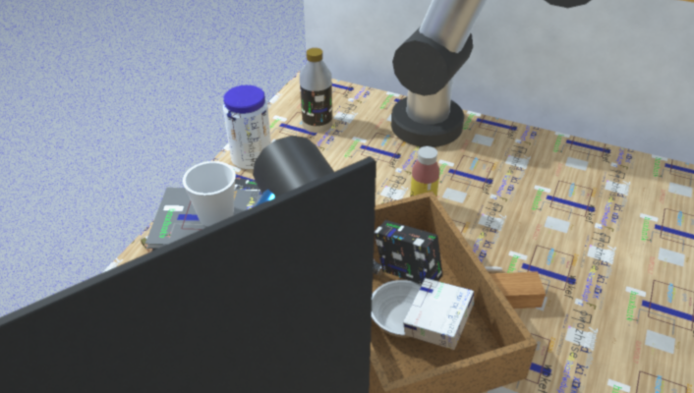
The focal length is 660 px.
The estimated distance from the cup at <208, 183> to the box at <409, 252> is 33 cm.
From the camera's viewpoint, the farther of the block at <521, 289> and pixel <19, 241> is pixel <19, 241>.
Between the cup at <208, 183> and pixel <606, 130>, the object deeper in the scene is pixel <606, 130>.
Comparing how far pixel <441, 100> and pixel <376, 329> are from the camera, the farther is pixel <441, 100>.
Of pixel <497, 356> and pixel <478, 247>, the more distant from the viewpoint is pixel <478, 247>.
The estimated depth of the box at <409, 252> from the camera is 90 cm.
